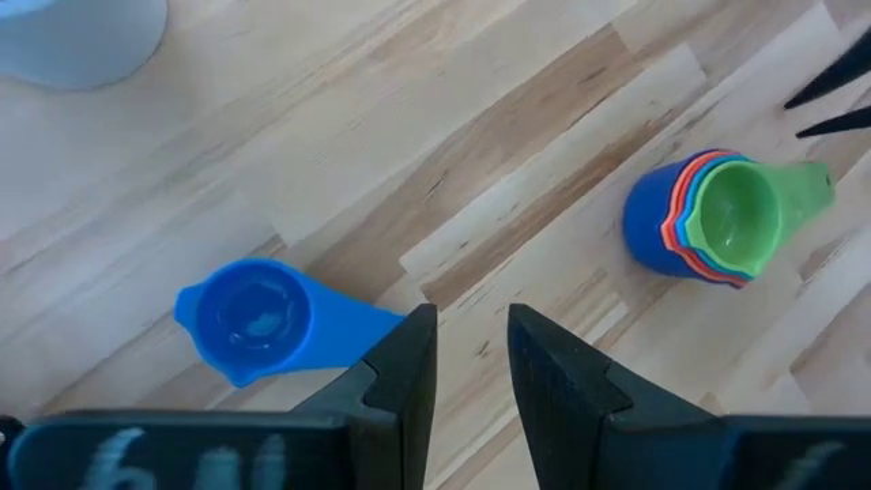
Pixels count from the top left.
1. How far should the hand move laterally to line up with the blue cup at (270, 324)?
Left: 10.7 cm.
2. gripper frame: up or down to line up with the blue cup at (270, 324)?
Down.
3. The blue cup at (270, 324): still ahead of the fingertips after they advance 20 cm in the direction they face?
No.
